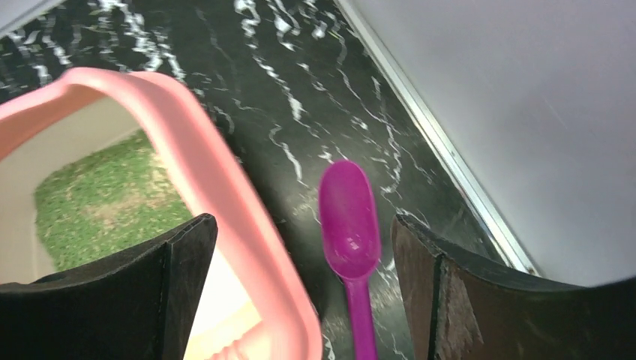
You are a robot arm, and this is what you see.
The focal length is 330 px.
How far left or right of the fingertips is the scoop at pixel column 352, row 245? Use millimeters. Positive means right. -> 44
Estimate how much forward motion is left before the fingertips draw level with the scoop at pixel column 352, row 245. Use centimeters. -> 8.6
